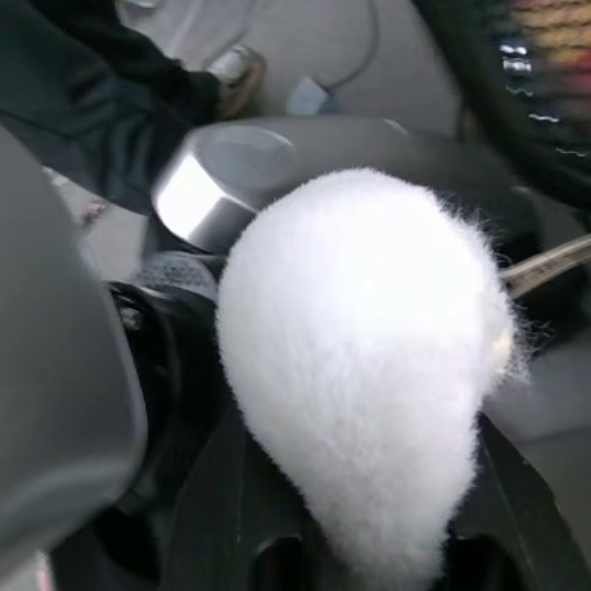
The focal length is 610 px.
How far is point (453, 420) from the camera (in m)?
0.062
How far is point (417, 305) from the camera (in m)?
0.060
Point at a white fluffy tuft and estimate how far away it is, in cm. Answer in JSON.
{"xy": [357, 355], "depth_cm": 5.9}
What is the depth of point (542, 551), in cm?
6.0
